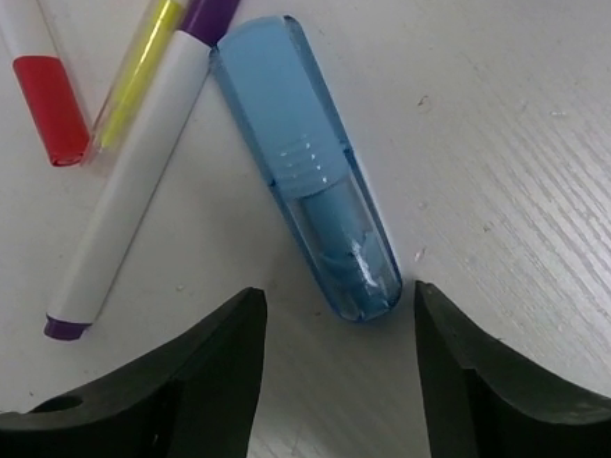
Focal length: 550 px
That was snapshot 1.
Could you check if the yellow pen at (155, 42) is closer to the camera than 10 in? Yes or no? yes
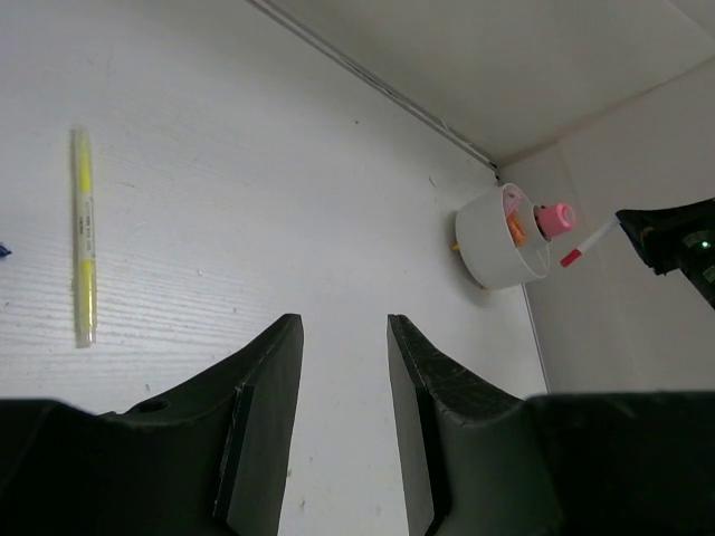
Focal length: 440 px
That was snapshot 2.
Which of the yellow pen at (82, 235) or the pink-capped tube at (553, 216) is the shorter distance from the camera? the yellow pen
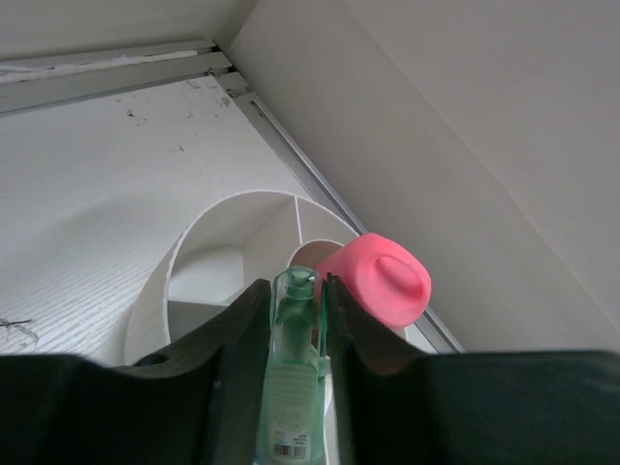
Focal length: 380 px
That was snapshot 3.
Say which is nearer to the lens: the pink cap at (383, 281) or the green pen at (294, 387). the green pen
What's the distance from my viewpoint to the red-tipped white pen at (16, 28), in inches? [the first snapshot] approximately 6.4 in
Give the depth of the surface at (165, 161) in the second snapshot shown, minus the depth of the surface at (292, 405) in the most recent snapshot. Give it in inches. 8.8 in
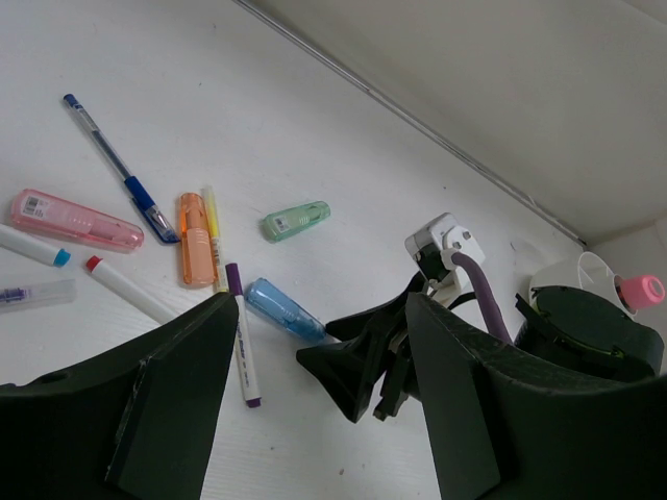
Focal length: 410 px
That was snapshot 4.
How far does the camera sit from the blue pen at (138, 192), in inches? approximately 13.0 in
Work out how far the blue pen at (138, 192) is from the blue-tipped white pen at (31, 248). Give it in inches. approximately 3.4 in
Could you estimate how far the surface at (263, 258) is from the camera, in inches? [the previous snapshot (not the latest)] approximately 10.0 in
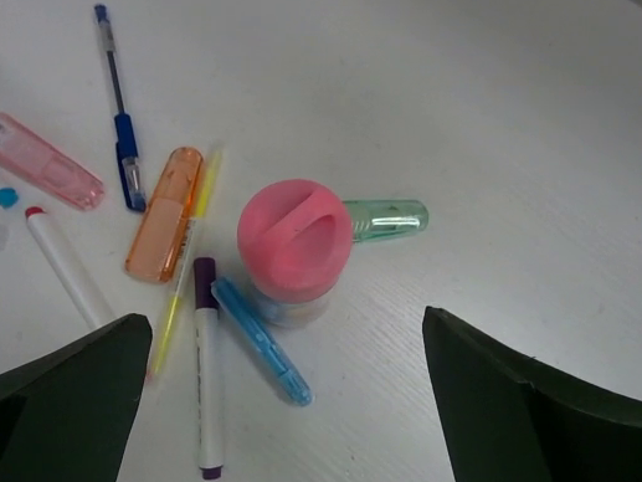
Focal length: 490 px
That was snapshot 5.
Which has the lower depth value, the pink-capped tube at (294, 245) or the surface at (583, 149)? the pink-capped tube at (294, 245)
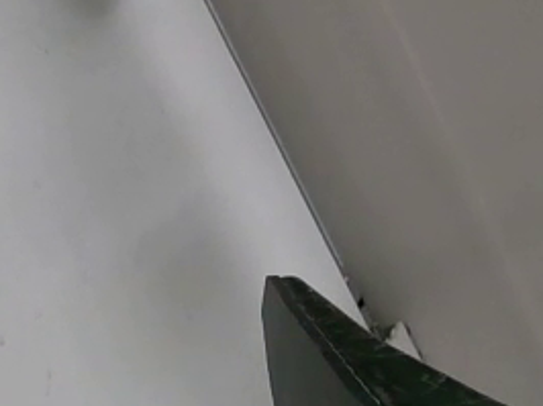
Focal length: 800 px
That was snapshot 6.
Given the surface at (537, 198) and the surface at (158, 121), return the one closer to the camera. the surface at (158, 121)
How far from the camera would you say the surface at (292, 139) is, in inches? approximately 33.3 in
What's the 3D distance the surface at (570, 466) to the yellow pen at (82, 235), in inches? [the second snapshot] approximately 12.7 in
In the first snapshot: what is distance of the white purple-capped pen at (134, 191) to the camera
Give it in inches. approximately 6.3 in
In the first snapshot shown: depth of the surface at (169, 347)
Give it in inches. approximately 4.1 in
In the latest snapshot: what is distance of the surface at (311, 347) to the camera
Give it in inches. approximately 4.3 in
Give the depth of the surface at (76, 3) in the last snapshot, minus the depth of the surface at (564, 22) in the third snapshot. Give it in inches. 10.3 in
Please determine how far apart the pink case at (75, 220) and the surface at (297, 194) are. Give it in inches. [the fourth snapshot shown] approximately 8.4 in
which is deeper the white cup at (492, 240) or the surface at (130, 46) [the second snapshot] the white cup at (492, 240)
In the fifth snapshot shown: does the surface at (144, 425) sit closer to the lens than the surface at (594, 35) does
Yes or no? yes
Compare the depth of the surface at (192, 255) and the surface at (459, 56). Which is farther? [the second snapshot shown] the surface at (459, 56)
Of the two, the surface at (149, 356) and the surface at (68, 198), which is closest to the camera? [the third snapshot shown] the surface at (149, 356)
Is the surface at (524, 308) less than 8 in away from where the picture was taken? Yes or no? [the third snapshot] no
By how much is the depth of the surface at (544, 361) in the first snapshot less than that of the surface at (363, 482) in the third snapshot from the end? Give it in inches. 8.6 in
